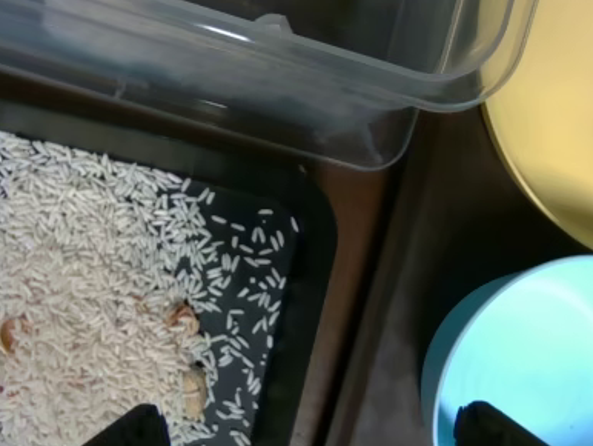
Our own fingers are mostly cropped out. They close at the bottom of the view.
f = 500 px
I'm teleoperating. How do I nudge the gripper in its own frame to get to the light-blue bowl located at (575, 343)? 4.9 inches right; 2.6 inches down; 4.6 inches forward
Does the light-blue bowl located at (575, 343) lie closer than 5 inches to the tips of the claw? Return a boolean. False
